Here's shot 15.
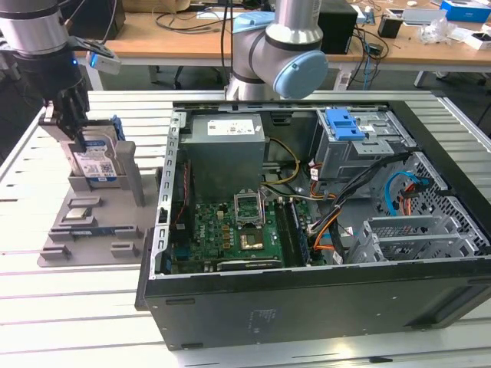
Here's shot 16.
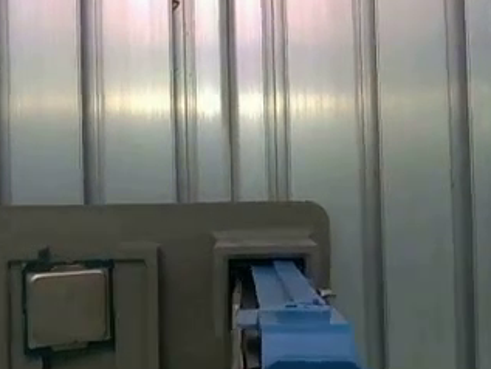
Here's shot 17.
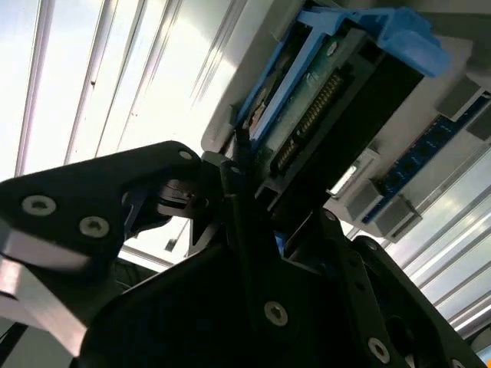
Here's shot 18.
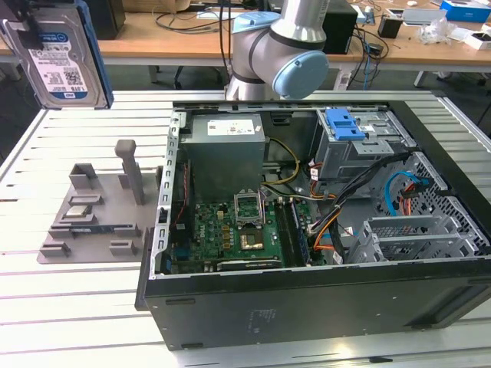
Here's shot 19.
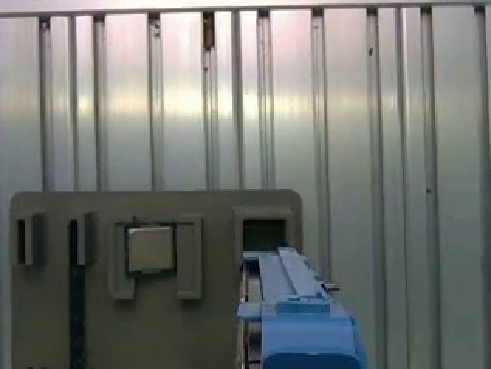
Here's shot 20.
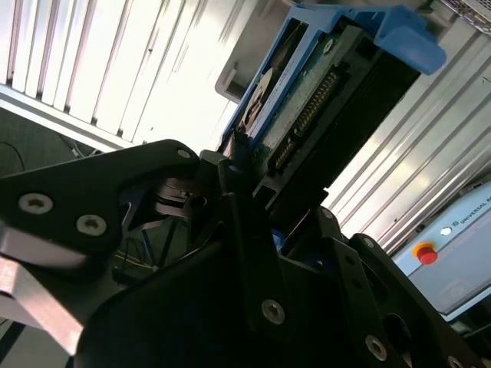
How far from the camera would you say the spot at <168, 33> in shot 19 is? Around 17.7 inches.
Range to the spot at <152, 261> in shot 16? 10.0 inches from the camera.
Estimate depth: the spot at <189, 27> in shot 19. Roughly 17.7 inches from the viewpoint.
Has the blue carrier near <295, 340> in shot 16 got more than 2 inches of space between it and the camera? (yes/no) Yes
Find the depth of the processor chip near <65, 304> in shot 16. The depth is 9.8 inches.
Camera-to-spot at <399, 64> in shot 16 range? About 10.6 inches.
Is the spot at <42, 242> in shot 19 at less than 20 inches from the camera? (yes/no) Yes
